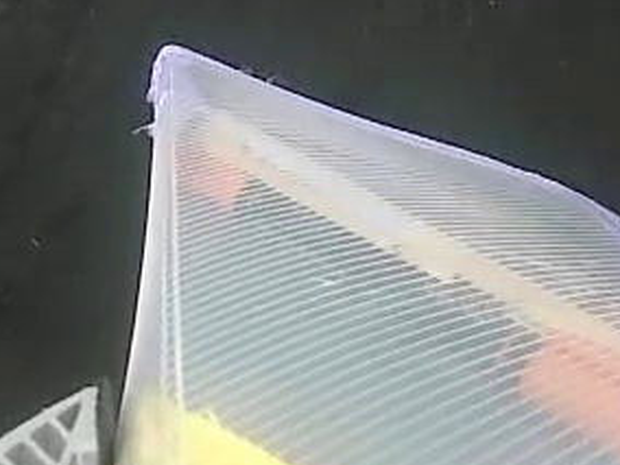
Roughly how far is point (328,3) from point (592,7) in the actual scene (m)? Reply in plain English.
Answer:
It's about 0.074m.
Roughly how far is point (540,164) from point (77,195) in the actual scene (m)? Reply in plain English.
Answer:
It's about 0.124m.
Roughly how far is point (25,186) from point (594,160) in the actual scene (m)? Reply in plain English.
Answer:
It's about 0.153m.
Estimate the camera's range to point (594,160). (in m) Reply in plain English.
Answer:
Maybe 0.280m.
